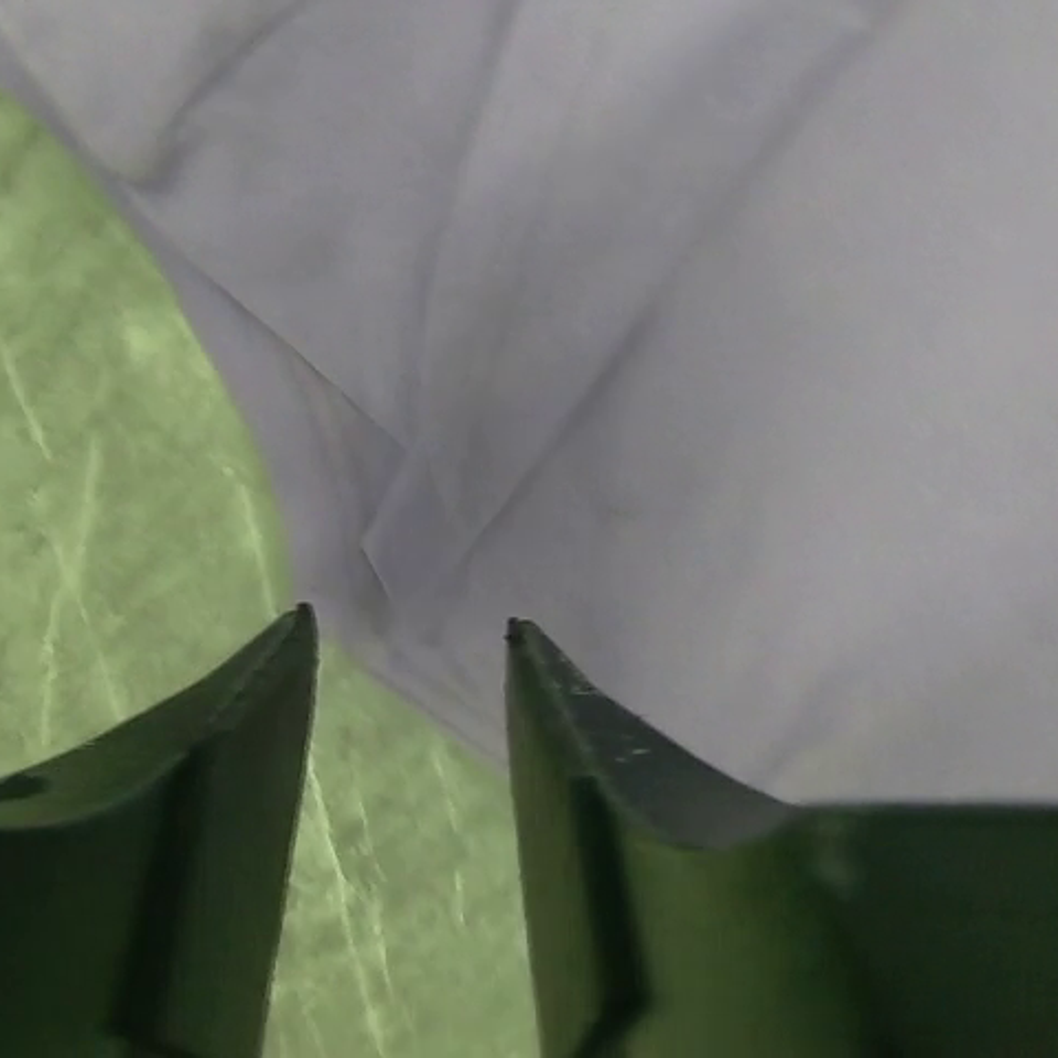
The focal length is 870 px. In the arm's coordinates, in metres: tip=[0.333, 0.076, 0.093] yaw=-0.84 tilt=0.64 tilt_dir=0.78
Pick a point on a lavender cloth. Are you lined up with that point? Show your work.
Lavender cloth: pixel (704, 336)
Spot straight below the gripper: (435, 526)
Gap right in the image ≈ 0.067 m
Gap up in the image ≈ 0.050 m
Image right, in the arm's axes = (cos(yaw), sin(yaw)) = (cos(-0.84), sin(-0.84)) = (0.667, -0.745)
Image up, in the arm's axes = (-sin(yaw), cos(yaw)) = (0.745, 0.667)
Move = gap right × image right + gap up × image up = 0.067 × (0.667, -0.745) + 0.050 × (0.745, 0.667) = (0.082, -0.017) m
New position = tip + move = (0.333, 0.076) + (0.082, -0.017) = (0.415, 0.059) m
Length of the move = √(0.082² + (-0.017)²) = 0.084 m
Lined up (within 0.02 m)? 0.084 ≥ 0.02, so no
